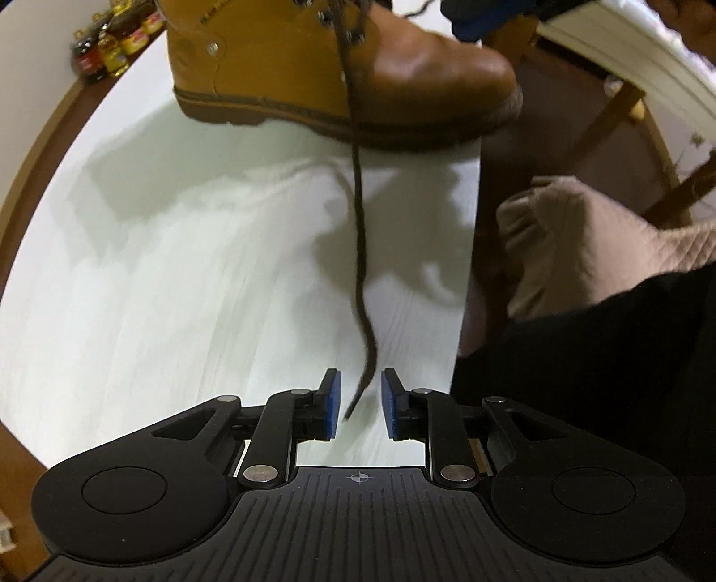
i need the depth for point (391, 208)
[A] 234mm [B] 473mm
=> [A]
Of the two, point (317, 28) and point (281, 196), which one is farther back?
[A] point (281, 196) [B] point (317, 28)
=> [A]
How far away from the viewer does point (219, 335) sit?
[A] 207mm [B] 295mm
=> [A]
How far does the camera sit from point (491, 283)?
[A] 1683mm [B] 961mm
=> [B]
Of point (144, 113) and point (501, 90), which sits deeper in the scene?
[A] point (501, 90) [B] point (144, 113)
=> [B]
I'd like to know the distance between point (501, 90) and point (219, 335).
[A] 270mm [B] 452mm
=> [A]
